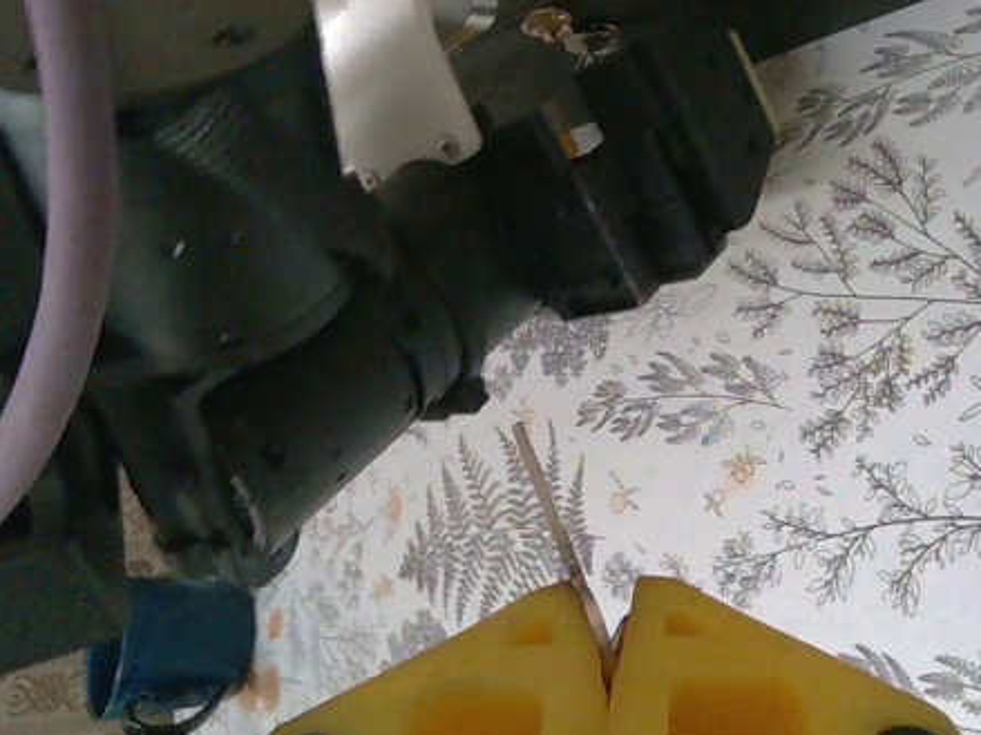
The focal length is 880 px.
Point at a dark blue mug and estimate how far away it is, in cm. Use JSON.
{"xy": [182, 653], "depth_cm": 55.7}
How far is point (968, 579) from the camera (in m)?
0.24
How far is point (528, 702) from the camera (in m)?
0.07
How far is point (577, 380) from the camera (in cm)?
38.4
